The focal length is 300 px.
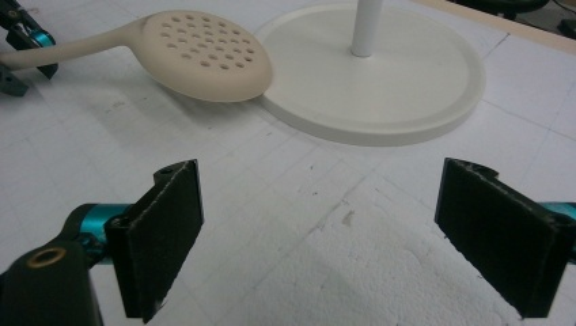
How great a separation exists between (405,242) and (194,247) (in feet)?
0.373

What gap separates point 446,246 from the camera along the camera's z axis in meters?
0.158

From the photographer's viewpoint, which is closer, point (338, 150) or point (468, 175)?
point (468, 175)

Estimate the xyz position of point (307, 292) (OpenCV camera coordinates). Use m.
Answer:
(0.010, 0.063, 0.143)

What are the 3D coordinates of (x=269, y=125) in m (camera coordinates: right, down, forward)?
(-0.013, -0.027, 0.219)

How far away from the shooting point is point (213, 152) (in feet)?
0.661

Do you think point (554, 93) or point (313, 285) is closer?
point (313, 285)

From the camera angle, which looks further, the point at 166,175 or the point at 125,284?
the point at 166,175

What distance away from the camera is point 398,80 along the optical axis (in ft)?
0.774

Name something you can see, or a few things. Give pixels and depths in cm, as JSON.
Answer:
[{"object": "bowl", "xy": [205, 56], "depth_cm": 20.2}]

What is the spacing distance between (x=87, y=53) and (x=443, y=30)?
316 mm

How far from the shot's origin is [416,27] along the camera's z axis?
0.961ft

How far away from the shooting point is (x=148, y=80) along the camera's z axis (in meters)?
0.256

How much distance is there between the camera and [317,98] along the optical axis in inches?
8.76

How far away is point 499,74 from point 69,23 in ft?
1.459

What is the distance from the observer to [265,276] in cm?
14.8

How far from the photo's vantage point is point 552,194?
0.180 meters

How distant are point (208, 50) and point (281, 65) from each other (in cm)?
6.7
